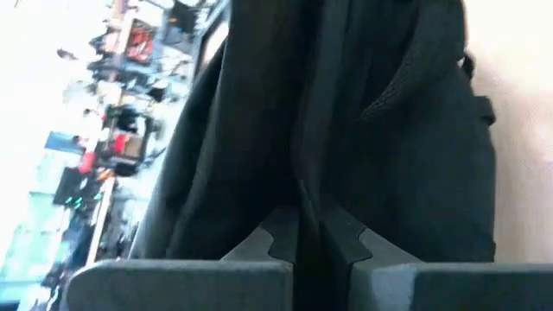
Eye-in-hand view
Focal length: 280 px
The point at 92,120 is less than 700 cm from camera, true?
Yes
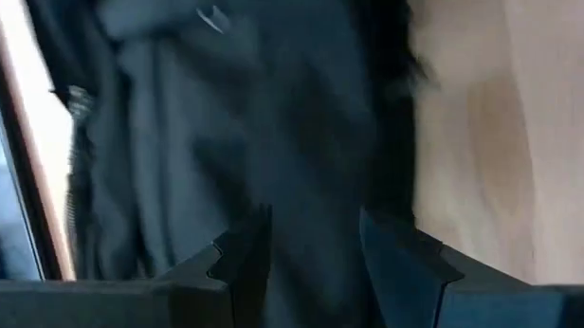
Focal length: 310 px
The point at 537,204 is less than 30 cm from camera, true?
Yes
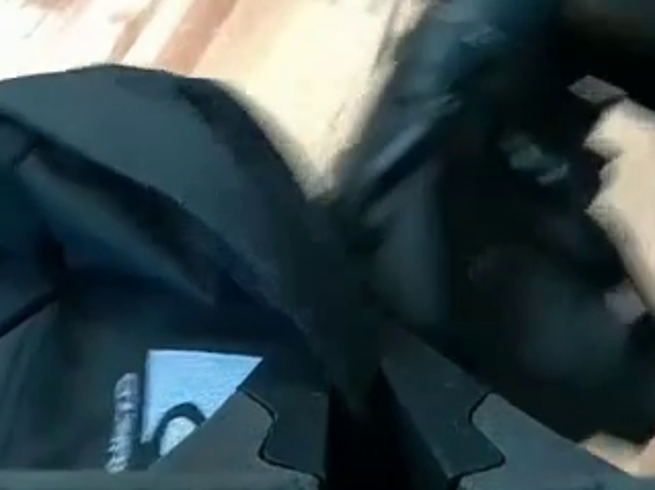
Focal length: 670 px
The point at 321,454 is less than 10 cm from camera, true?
Yes
